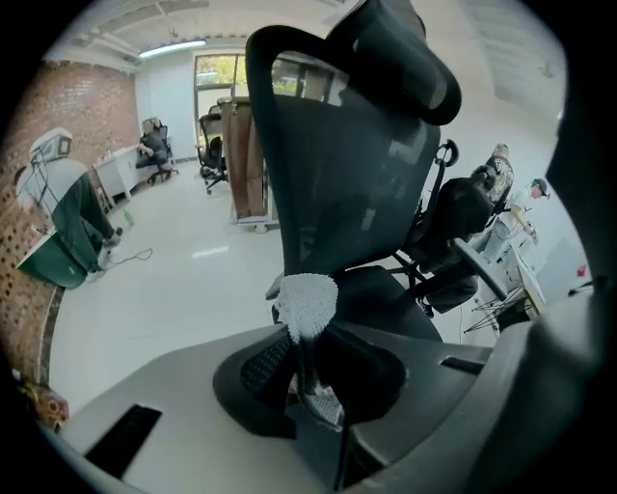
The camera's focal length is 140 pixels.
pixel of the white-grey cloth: (307, 301)
